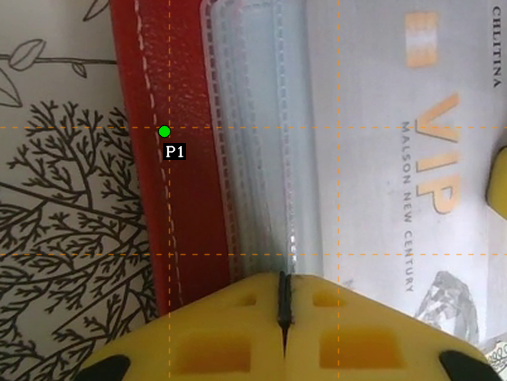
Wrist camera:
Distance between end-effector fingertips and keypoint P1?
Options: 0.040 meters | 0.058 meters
0.040 meters
